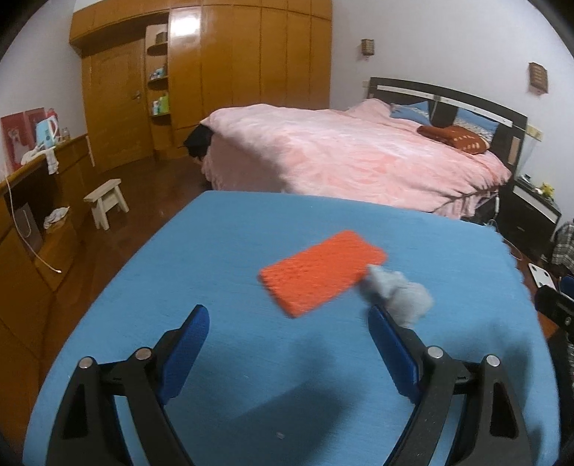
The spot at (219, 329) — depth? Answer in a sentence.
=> That's 18.0 cm.
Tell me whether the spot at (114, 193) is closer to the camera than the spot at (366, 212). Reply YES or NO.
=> NO
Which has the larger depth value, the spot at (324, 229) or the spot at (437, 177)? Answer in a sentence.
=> The farther one is the spot at (437, 177).
